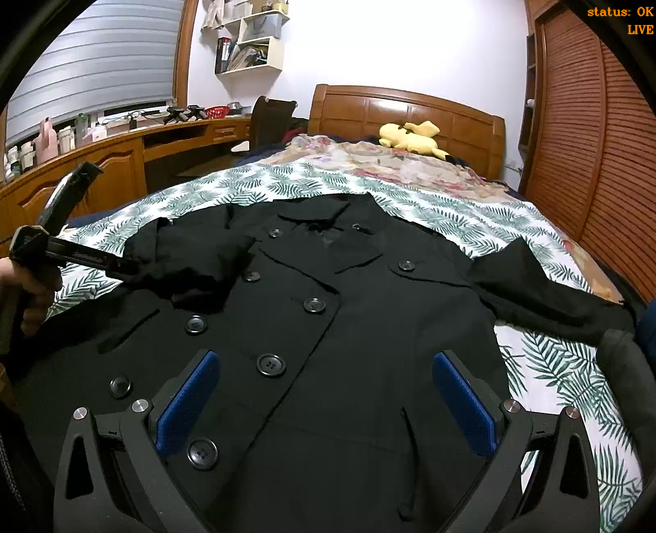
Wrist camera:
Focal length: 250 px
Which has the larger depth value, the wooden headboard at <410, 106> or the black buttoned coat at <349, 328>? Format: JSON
{"value": "wooden headboard"}
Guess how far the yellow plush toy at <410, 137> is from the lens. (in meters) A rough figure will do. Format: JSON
{"value_m": 1.31}
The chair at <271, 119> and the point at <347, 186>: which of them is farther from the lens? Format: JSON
{"value": "chair at <271, 119>"}
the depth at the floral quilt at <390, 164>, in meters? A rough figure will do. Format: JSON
{"value_m": 1.20}
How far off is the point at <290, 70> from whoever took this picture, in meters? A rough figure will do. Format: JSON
{"value_m": 1.46}
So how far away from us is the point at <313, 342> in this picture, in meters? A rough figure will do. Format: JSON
{"value_m": 0.25}
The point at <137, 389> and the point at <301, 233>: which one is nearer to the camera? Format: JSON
{"value": "point at <137, 389>"}
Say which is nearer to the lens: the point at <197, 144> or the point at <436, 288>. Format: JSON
{"value": "point at <436, 288>"}
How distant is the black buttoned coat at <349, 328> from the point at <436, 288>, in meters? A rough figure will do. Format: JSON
{"value_m": 0.15}
